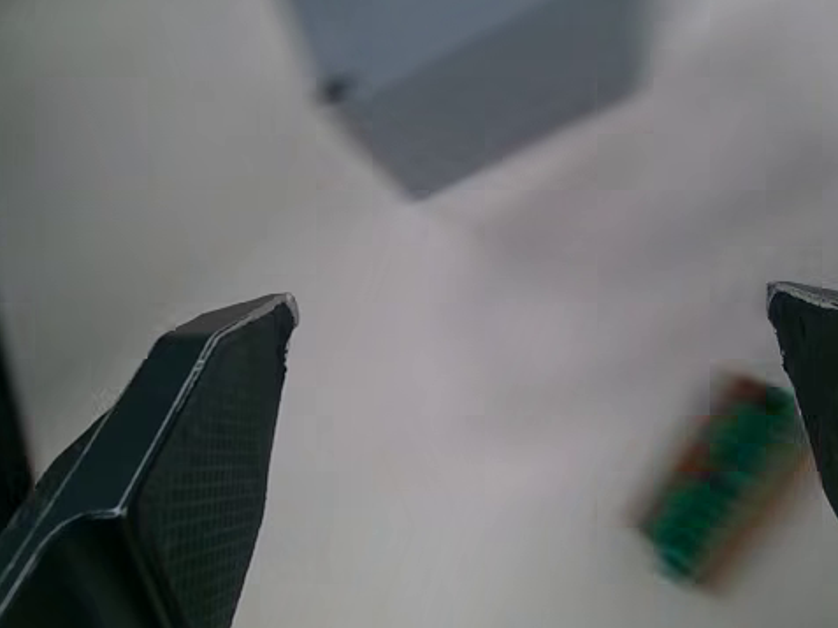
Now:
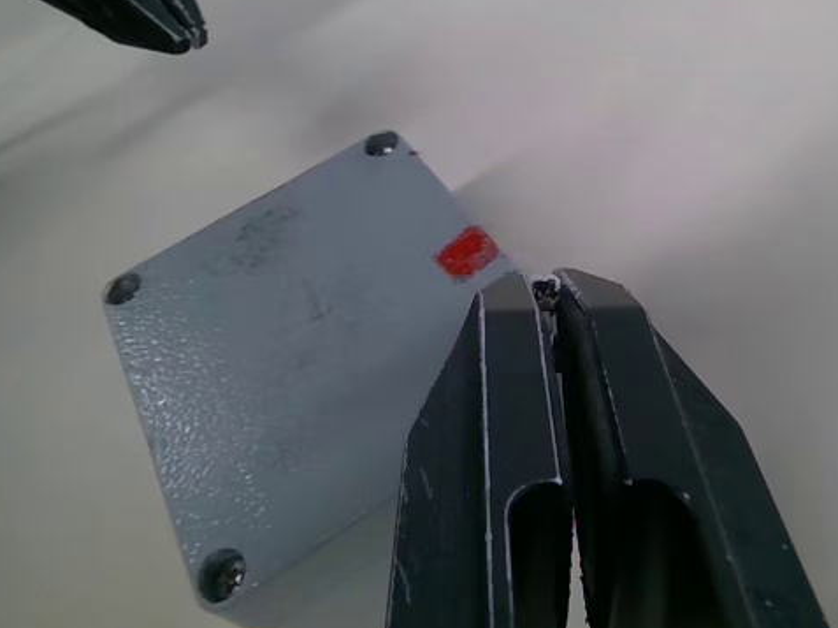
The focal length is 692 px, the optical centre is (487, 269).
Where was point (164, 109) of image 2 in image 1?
out of view
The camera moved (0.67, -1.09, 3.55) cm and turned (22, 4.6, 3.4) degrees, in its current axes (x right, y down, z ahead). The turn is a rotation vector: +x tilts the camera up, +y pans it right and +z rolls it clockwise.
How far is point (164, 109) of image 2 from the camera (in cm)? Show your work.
In image 1: out of view, so can't triangulate
Depth ~ 26.4 cm
